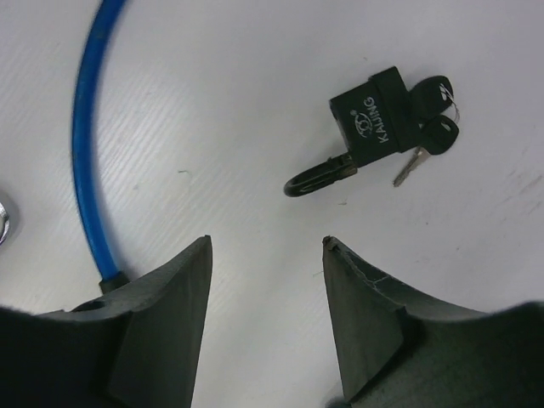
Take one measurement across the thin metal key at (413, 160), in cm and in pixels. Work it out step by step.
Physical span ≈ 3.4 cm
Opposite edges: (392, 182), (425, 149)
Apparent span = √((425 - 392)² + (182 - 149)²) = 47 px
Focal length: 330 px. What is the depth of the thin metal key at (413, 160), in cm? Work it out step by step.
Depth = focal length · physical span / apparent span = 330 · 3.4 / 47 = 23.9 cm
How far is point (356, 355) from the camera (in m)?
0.095
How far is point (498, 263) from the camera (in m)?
0.278
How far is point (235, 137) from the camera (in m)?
0.248
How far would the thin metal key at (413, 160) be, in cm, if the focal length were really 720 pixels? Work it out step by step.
Depth = focal length · physical span / apparent span = 720 · 3.4 / 47 = 52.1 cm
